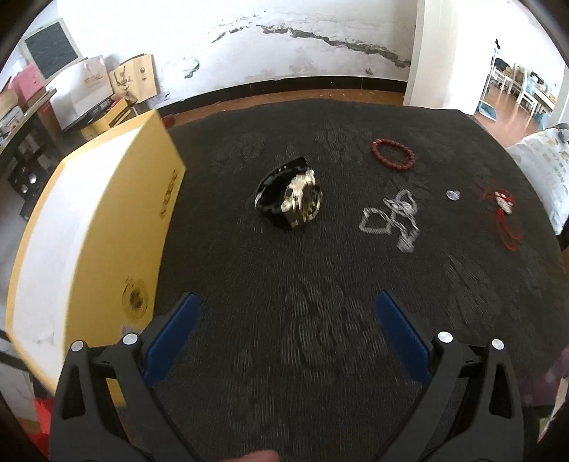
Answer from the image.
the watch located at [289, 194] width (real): 2.4 in
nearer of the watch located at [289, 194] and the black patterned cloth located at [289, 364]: the black patterned cloth
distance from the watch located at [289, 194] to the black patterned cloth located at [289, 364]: 5.8 in
